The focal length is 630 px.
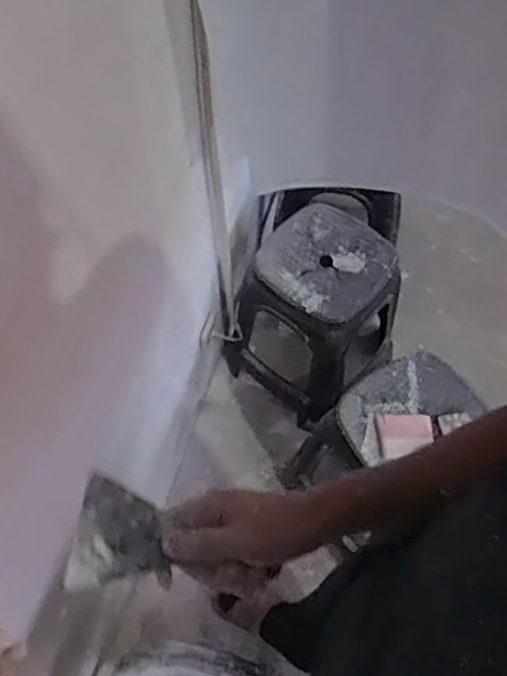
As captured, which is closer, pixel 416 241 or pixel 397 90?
pixel 397 90

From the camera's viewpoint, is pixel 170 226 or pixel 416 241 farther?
pixel 416 241

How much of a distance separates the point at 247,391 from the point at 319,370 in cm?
20.9

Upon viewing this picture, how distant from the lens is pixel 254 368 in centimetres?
173.1

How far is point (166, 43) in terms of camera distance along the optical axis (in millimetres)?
882

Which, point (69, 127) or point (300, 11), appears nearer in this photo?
point (300, 11)

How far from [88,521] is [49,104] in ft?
2.43

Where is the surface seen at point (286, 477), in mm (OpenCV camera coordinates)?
(90, 378, 1706)

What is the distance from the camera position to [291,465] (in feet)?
5.60

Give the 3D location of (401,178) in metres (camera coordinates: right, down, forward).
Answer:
(0.243, -0.263, 1.026)

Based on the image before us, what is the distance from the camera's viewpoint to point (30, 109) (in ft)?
3.08

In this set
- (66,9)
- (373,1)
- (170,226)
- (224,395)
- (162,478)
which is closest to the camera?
(373,1)

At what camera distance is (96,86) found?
0.94 metres

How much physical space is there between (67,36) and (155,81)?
0.14 m

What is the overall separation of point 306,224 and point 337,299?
0.21 metres

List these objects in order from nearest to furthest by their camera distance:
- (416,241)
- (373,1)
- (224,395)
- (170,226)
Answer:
(373,1), (170,226), (224,395), (416,241)

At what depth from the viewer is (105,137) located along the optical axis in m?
1.00

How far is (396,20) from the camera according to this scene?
767 mm

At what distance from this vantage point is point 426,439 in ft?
4.04

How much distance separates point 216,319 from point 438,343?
73.0 cm

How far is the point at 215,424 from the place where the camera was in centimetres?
181.5

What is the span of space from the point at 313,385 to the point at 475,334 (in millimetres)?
544

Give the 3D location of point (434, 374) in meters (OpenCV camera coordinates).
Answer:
(0.377, 0.076, 1.303)
